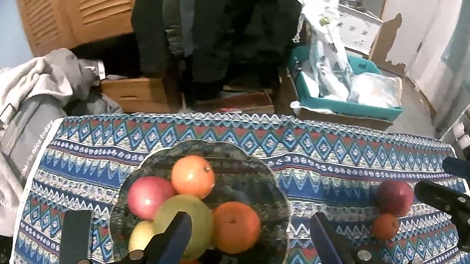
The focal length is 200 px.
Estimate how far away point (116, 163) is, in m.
0.307
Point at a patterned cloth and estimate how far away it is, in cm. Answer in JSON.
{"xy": [326, 167], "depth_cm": 32.9}
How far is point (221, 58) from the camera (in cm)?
47.9
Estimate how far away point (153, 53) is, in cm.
47.3
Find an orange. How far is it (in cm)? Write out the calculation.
Location: (237, 223)
Opposite edges: (236, 201), (237, 253)
Size in the image = √((237 - 236)² + (253 - 201)²) = 52 px
Real size ≈ 6.4 cm
Distance = focal length · real size / size in the image = 200 · 6.4 / 52 = 24.6 cm
